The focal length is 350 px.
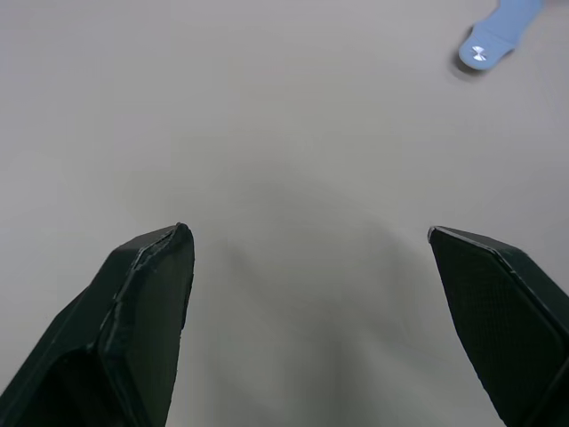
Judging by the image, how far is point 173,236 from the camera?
3.31 inches

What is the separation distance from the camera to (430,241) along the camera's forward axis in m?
0.100

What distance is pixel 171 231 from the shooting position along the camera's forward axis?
0.282ft

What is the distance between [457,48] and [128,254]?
6.61 inches

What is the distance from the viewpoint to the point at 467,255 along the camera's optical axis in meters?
0.079

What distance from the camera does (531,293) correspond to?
0.061 m

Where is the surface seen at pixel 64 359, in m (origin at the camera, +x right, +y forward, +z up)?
(-0.033, 0.054, -0.022)

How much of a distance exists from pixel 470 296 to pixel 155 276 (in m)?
0.068

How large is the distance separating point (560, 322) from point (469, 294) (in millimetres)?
24

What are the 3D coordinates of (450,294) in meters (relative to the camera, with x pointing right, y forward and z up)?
(0.043, 0.089, -0.020)

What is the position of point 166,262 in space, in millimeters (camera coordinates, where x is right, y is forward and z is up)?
(-25, 75, -10)

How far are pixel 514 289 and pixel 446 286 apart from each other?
27mm

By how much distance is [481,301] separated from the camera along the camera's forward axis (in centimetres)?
7.4

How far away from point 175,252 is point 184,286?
0.012 m

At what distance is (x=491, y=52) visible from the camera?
14.9cm

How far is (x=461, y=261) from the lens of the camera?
82mm

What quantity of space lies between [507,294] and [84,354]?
75 mm

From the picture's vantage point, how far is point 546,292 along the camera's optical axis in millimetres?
60
